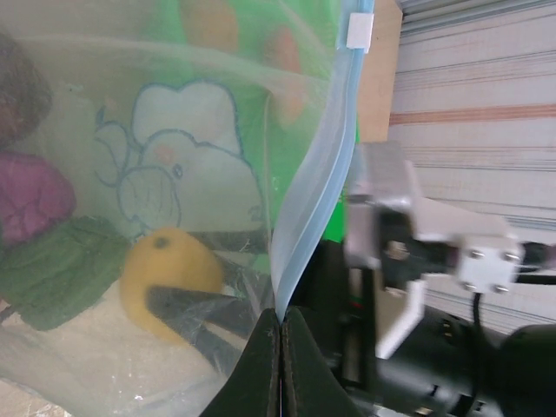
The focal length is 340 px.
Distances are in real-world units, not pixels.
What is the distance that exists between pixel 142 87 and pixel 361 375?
0.838 feet

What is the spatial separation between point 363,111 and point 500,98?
0.307 m

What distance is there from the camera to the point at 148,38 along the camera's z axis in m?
0.273

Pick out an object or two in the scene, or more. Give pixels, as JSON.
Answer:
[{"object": "zipper", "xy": [313, 200]}, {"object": "yellow fruit", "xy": [169, 261]}]

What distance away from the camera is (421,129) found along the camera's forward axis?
81.1cm

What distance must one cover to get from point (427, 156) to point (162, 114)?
27.34 inches

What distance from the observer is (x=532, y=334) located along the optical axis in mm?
150

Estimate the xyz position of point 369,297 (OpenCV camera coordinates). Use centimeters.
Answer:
(4.4, 4.2, 15.5)

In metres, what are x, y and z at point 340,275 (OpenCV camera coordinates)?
(0.033, 0.035, 0.169)

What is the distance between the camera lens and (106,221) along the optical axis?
0.256 meters

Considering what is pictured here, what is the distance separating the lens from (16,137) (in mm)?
235

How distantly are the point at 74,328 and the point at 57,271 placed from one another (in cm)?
5.0

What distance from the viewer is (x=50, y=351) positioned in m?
0.259

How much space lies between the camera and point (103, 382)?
268 millimetres

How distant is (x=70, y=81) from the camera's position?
25.0cm

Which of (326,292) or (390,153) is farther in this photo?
(326,292)

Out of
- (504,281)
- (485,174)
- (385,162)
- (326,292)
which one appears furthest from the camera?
(485,174)
